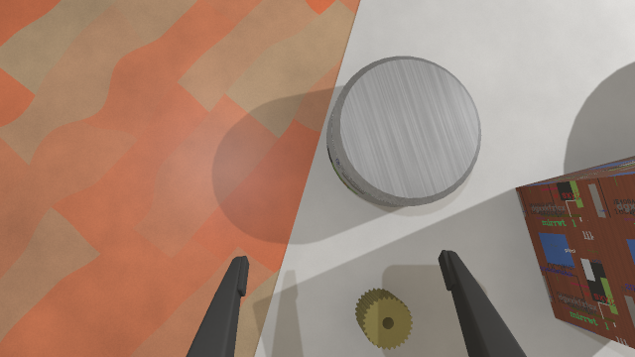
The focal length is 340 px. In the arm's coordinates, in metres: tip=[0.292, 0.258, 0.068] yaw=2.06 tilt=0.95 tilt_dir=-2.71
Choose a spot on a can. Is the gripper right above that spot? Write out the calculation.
Can: pixel (402, 133)
Spot straight below the gripper: (325, 241)
Error right in the image ~ 0.041 m
Error up in the image ~ 0.060 m
Image right, in the arm's axes = (cos(yaw), sin(yaw)) = (cos(2.06), sin(2.06)) = (-0.470, 0.883)
Image up, in the arm's axes = (-sin(yaw), cos(yaw)) = (-0.883, -0.470)
Move = error right * image right + error up * image up = 0.041 * (-0.470, 0.883) + 0.060 * (-0.883, -0.470) = (-0.072, 0.008) m
New position = tip + move = (0.292, 0.258) + (-0.072, 0.008) = (0.220, 0.266) m
Distance to move = sqrt((-0.072)**2 + 0.008**2) = 0.072 m
Lined up (within 0.02 m)? 0.072 >= 0.02, so no
